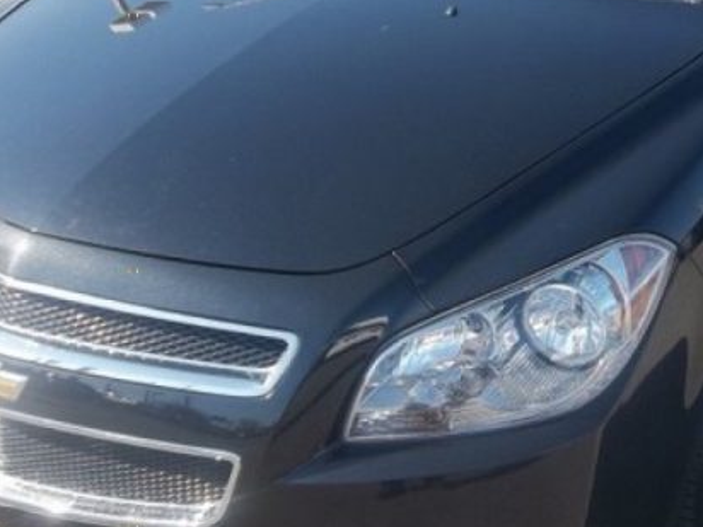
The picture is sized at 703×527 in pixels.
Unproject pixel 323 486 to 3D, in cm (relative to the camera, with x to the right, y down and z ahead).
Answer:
(-4, 36, 224)

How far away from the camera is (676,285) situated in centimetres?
241

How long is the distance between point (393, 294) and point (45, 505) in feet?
2.40

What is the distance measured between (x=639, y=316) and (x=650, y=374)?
0.34 feet

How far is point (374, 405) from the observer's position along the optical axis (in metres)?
2.26

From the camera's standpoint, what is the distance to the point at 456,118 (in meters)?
2.69

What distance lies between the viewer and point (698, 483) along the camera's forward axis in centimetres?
266

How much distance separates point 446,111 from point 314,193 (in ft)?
1.30

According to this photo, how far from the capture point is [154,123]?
2.71 metres

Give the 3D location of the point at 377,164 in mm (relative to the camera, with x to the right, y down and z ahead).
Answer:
(49, -185, 2549)

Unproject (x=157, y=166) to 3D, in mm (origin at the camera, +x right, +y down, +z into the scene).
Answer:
(-358, -181, 2564)

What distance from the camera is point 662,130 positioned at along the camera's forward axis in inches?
103

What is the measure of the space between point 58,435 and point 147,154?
0.55 metres

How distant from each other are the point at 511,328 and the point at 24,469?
904mm

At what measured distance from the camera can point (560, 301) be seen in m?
2.30

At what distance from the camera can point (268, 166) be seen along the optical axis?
2555 mm

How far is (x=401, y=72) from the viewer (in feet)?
9.45

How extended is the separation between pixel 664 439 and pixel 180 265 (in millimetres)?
904
